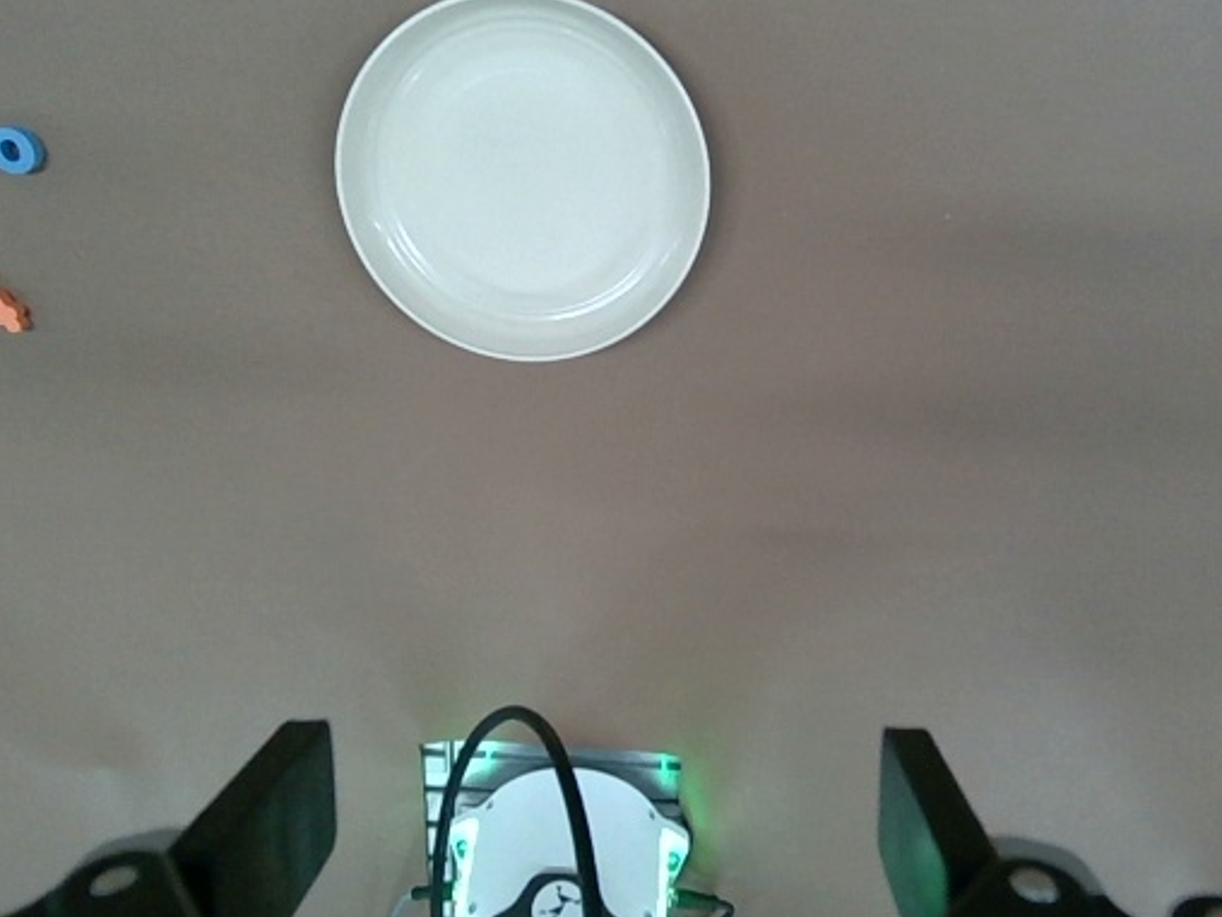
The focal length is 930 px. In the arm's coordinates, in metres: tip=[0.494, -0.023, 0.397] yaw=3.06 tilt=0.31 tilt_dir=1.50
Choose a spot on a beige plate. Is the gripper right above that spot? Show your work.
Beige plate: at (525, 174)
Spot straight below the gripper: (645, 226)
Gap right in the image ≈ -0.066 m
Gap up in the image ≈ 0.030 m
Image right, in the arm's axes = (cos(yaw), sin(yaw)) = (cos(3.06), sin(3.06)) = (-0.997, 0.082)
Image up, in the arm's axes = (-sin(yaw), cos(yaw)) = (-0.082, -0.997)
Move = gap right × image right + gap up × image up = -0.066 × (-0.997, 0.082) + 0.030 × (-0.082, -0.997) = (0.063, -0.035) m
Goal = tip + move = (0.494, -0.023) + (0.063, -0.035) = (0.557, -0.058) m
Length of the move = √(0.063² + (-0.035)²) = 0.072 m
Lined up (within 0.02 m)? 0.072 ≥ 0.02, so no
